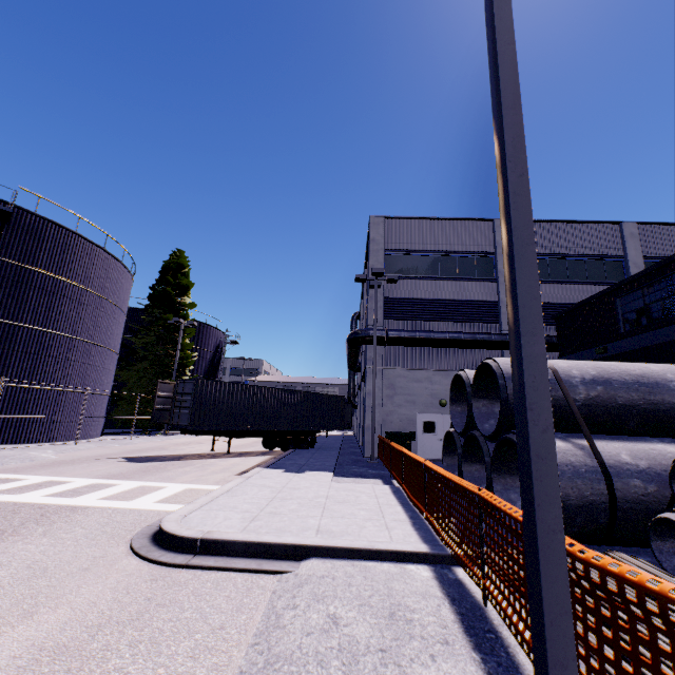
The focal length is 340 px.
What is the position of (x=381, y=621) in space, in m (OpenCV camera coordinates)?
(0.46, 3.00, 3.56)

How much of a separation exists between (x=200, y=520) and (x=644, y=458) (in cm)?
826

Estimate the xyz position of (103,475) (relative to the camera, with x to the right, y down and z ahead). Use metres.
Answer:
(-7.75, 4.57, 11.20)

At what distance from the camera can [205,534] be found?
17.7ft

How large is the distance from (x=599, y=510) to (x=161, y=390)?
1746cm

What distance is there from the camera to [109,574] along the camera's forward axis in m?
4.55

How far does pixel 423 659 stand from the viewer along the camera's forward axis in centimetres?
302

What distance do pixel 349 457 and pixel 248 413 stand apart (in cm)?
607

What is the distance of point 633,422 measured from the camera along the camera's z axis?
23.9ft

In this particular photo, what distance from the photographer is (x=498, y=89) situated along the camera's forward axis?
2.98m

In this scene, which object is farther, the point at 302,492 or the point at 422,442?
the point at 422,442

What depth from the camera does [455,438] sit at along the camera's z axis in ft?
34.8

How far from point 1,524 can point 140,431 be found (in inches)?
1079

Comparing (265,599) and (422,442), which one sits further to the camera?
(422,442)

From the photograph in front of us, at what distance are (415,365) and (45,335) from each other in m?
20.9

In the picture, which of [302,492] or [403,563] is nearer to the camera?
[403,563]

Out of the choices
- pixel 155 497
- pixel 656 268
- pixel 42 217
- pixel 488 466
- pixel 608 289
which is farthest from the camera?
pixel 42 217

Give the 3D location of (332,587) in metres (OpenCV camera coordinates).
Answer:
(-0.06, 3.13, 4.21)

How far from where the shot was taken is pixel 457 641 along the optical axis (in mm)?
3289

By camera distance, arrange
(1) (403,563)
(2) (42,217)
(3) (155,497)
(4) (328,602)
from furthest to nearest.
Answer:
(2) (42,217), (3) (155,497), (1) (403,563), (4) (328,602)

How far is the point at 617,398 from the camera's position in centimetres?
732

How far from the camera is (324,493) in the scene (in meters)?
8.84

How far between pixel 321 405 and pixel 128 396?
19219 mm
